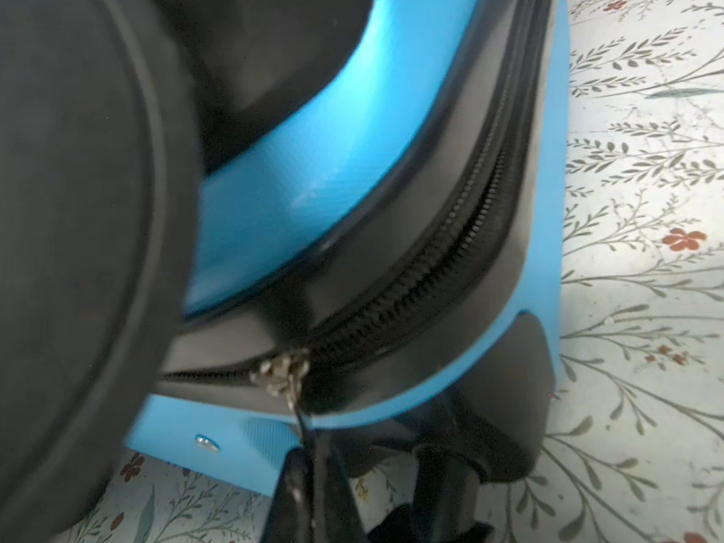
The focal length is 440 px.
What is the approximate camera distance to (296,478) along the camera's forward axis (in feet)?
0.279

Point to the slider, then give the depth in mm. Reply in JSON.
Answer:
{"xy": [284, 368], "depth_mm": 90}

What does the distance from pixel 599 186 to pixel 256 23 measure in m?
0.249

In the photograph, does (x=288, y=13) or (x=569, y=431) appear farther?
(x=569, y=431)

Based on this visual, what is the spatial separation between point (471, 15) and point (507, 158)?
0.027 m

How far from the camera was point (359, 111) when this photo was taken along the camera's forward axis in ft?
0.211

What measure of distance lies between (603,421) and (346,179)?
0.166 m

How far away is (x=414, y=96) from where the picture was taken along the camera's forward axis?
0.069 meters

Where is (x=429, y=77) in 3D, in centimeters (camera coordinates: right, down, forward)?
(1.1, -3.0, 7.0)

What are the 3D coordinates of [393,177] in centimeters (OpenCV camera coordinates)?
(0.5, -1.4, 7.0)

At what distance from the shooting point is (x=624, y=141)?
270 millimetres

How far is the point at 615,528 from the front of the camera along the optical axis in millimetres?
166

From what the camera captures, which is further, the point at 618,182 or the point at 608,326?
the point at 618,182

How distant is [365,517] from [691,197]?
20.9 cm

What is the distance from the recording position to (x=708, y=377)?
0.182 meters

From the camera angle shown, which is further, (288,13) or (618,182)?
(618,182)

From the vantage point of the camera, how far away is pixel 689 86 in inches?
10.82

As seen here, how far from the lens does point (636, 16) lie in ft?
1.121
